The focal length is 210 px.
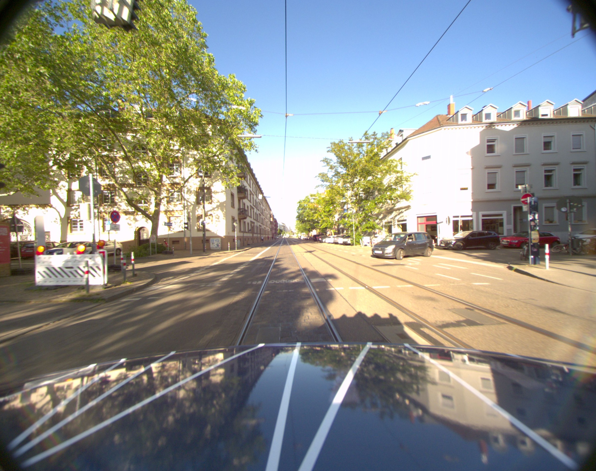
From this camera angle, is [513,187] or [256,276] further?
[513,187]

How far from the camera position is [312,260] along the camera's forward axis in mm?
13553

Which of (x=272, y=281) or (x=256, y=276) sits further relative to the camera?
(x=256, y=276)

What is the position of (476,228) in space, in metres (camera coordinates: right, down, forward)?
(17.94, -0.89, 21.21)

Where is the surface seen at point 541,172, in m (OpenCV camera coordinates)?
(24.08, -6.48, 20.78)

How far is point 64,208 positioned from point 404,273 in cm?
3443

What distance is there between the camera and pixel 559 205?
37.7 ft

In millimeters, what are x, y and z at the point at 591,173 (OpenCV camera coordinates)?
(28758, -6332, 20575)

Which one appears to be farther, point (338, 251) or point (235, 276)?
point (338, 251)

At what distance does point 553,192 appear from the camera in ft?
68.1

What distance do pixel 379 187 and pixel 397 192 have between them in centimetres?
424

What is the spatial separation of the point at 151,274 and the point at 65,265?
11.9 ft

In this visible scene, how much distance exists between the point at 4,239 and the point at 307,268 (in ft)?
45.9

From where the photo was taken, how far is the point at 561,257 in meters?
12.6

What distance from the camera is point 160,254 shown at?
64.4 ft

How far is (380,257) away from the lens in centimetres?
1262

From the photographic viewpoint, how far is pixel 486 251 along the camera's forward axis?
53.3 ft

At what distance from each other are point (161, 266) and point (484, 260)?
18.9 metres

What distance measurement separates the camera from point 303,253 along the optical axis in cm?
1938

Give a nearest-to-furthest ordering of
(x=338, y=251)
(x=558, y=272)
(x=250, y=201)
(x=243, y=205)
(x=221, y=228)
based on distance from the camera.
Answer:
(x=558, y=272)
(x=338, y=251)
(x=221, y=228)
(x=243, y=205)
(x=250, y=201)

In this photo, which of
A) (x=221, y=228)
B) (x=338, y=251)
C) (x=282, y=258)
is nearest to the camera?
(x=282, y=258)

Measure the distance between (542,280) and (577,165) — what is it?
25.1m

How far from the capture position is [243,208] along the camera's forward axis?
3446 centimetres
